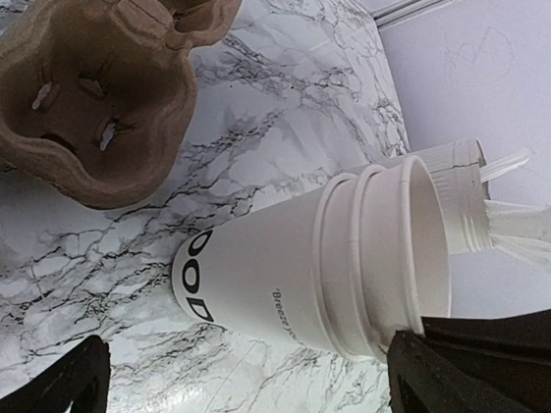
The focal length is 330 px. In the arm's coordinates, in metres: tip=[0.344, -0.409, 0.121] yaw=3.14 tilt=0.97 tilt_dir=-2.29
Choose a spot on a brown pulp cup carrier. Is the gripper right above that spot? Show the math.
Brown pulp cup carrier: pixel (86, 88)
Going straight down, the gripper lands at: (116, 312)
Offset right in the image ~ -0.031 m
Offset up in the image ~ 0.127 m
Image right, in the arm's axes = (cos(yaw), sin(yaw)) = (cos(3.14), sin(3.14)) = (-1.000, 0.002)
Image up, in the arm's axes = (-sin(yaw), cos(yaw)) = (-0.002, -1.000)
Move = offset right * image right + offset up * image up = -0.031 * (-1.000, 0.002) + 0.127 * (-0.002, -1.000) = (0.031, -0.127) m
New position = tip + move = (0.344, -0.409) + (0.031, -0.127) = (0.375, -0.536) m
Distance to move = sqrt(0.031**2 + (-0.127)**2) = 0.131 m
Lined up (within 0.02 m)? 0.131 >= 0.02, so no
